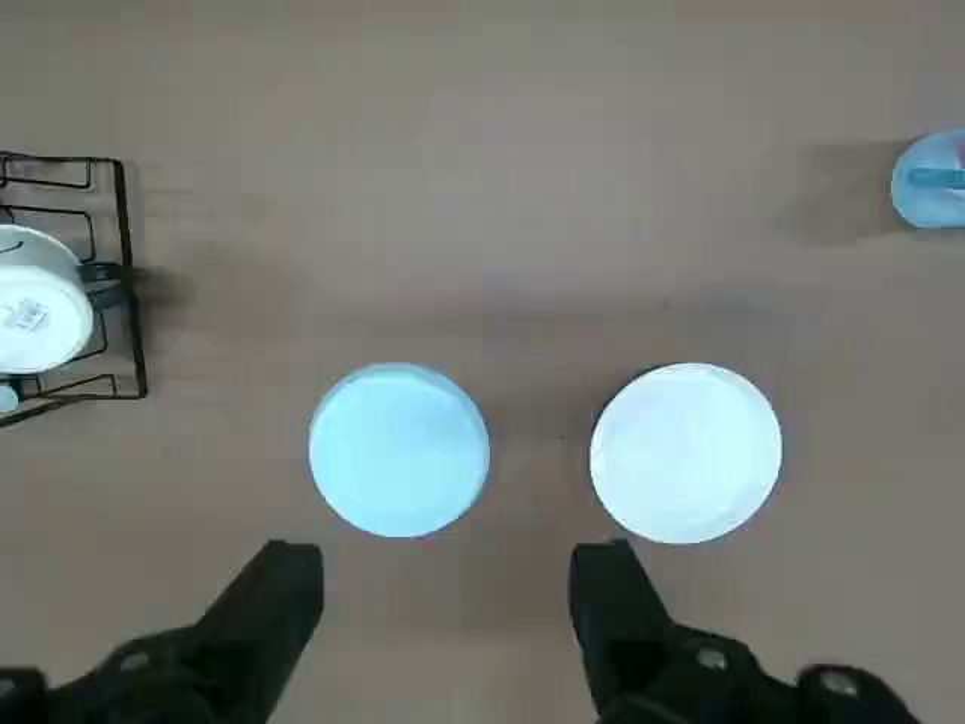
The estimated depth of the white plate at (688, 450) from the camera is 57.2 centimeters.
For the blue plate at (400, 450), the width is 17.2 centimeters.
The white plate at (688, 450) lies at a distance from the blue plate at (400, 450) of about 28.0 centimeters.
